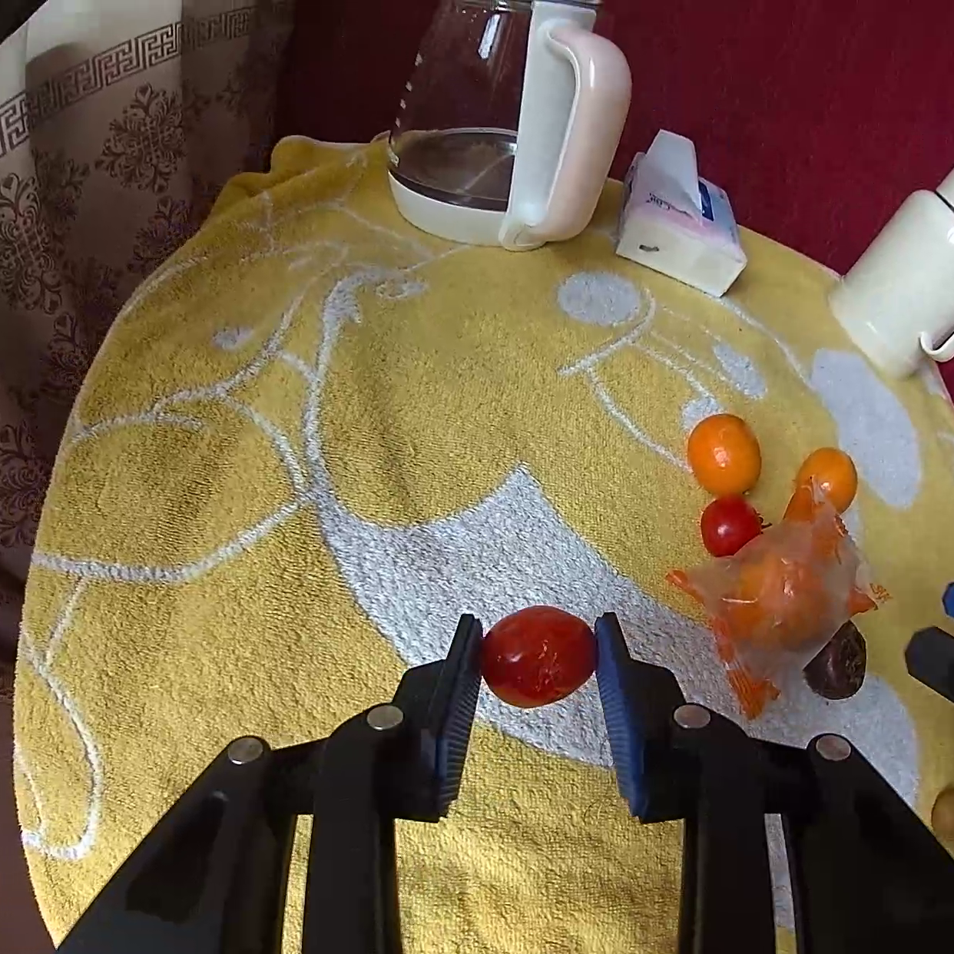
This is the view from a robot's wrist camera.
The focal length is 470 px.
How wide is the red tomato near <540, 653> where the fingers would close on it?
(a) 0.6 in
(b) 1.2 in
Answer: (b)
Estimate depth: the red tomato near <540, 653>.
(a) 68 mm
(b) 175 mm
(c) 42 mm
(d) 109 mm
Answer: (d)
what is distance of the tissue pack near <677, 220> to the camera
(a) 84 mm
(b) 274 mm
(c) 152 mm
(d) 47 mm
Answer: (b)
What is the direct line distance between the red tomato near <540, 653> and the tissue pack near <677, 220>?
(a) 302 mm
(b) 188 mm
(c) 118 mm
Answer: (a)
